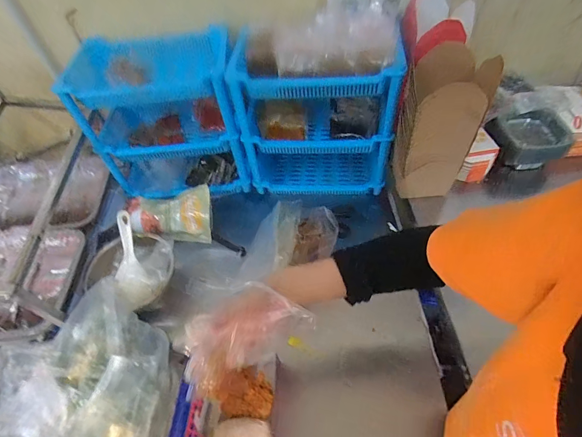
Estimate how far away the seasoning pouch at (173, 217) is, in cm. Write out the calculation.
Edge pixels: (125, 209), (211, 210)
True size ≈ 19.7 cm
Size in the image = √((211 - 125)² + (210 - 209)²) = 86 px
Focal length ≈ 340 px
Depth = focal length · true size / size in the image = 340 · 19.7 / 86 = 77.9 cm
